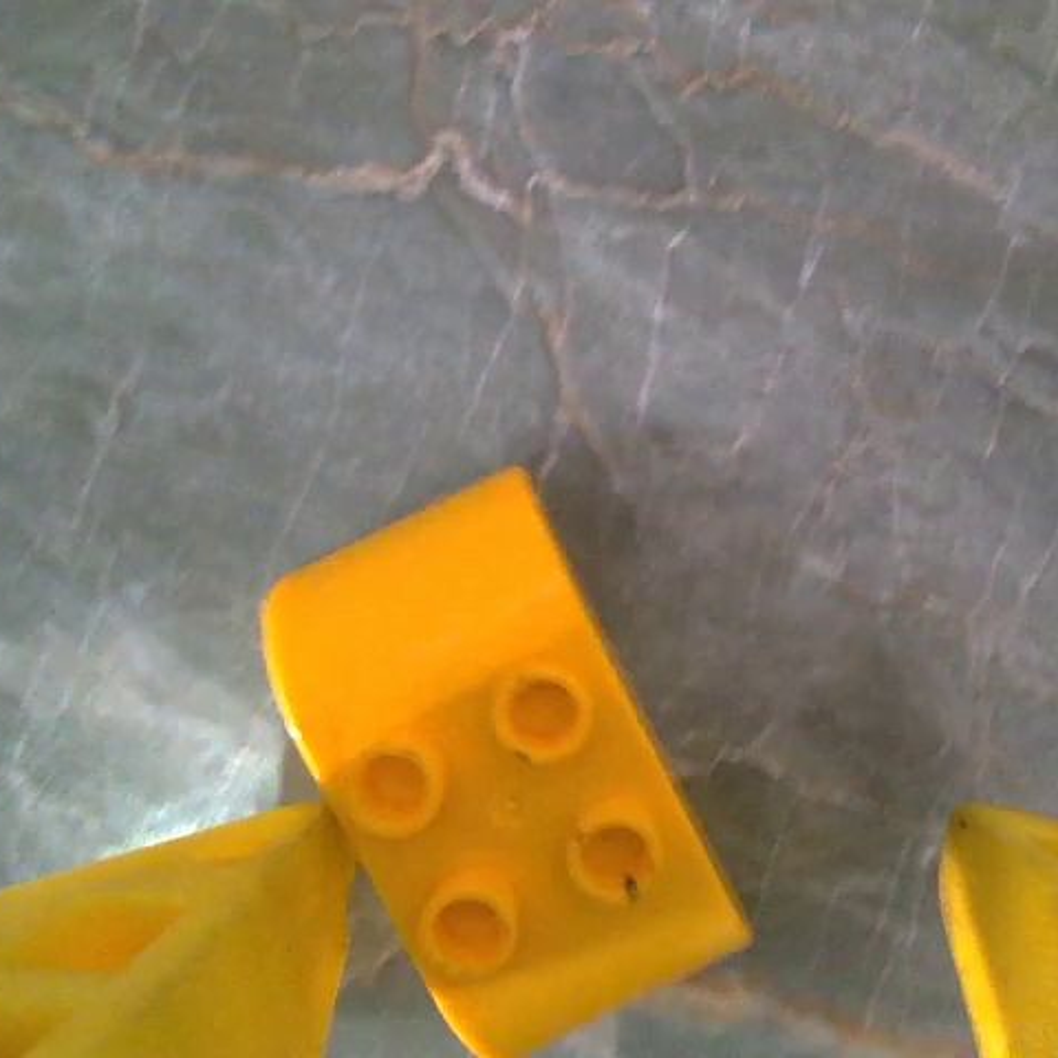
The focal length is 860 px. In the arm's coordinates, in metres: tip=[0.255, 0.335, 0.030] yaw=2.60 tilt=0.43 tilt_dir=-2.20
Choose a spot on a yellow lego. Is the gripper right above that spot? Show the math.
Yellow lego: pixel (494, 772)
Going straight down, the gripper lands at: (649, 845)
Offset right in the picture: about -0.016 m
Offset up in the picture: about 0.010 m
Picture right, in the arm's axes = (cos(yaw), sin(yaw)) = (cos(2.60), sin(2.60)) = (-0.857, 0.516)
Picture up, in the arm's axes = (-sin(yaw), cos(yaw)) = (-0.516, -0.857)
Move = offset right * picture right + offset up * picture up = -0.016 * (-0.857, 0.516) + 0.010 * (-0.516, -0.857) = (0.009, -0.017) m
Goal = tip + move = (0.255, 0.335) + (0.009, -0.017) = (0.264, 0.318) m
Length of the move = sqrt(0.009^2 + (-0.017)^2) = 0.019 m
Lined up (within 0.02 m)? 0.019 < 0.02, so yes
